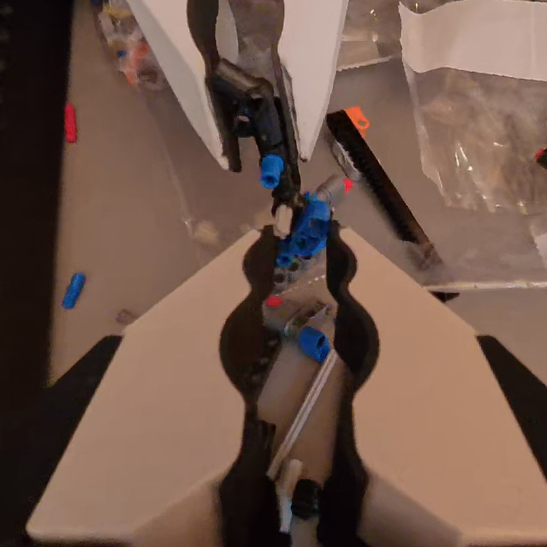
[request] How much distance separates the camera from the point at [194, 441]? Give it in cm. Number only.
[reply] 7.5
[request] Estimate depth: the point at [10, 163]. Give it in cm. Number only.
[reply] 24.8
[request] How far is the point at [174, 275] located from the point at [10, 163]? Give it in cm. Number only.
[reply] 9.1
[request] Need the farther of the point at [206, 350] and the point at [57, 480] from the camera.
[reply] point at [206, 350]
